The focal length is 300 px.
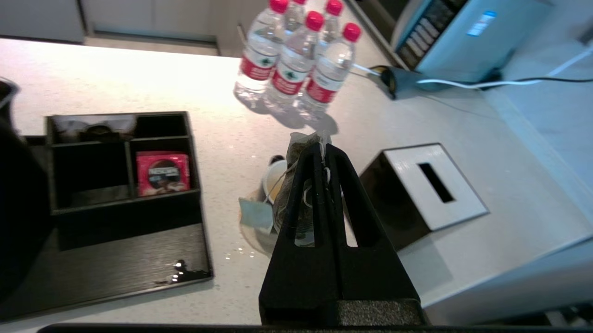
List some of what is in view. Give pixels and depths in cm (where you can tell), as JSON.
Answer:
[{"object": "cup", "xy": [272, 178], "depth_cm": 43.7}, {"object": "tea bag", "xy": [293, 154]}]

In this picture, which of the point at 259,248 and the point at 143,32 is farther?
the point at 143,32

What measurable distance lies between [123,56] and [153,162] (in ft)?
0.981

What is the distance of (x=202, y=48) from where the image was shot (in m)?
2.027

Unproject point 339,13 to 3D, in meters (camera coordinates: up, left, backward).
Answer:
(0.282, -0.077, -0.541)

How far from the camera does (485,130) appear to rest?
862 millimetres

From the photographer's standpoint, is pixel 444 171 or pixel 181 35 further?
pixel 181 35

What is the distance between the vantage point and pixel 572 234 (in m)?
0.733

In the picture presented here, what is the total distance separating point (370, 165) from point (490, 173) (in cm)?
48.1

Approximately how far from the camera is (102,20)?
6.227ft

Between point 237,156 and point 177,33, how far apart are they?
6.167 ft

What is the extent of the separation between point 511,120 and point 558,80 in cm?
15.0

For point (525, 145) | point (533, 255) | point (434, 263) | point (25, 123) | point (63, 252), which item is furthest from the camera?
point (525, 145)

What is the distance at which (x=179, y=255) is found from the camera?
411 millimetres

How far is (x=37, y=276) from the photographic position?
0.346 metres

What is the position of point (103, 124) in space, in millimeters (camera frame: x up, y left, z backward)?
(58, 252, -388)

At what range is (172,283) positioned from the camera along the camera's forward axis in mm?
391

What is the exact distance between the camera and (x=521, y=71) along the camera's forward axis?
34.61 inches
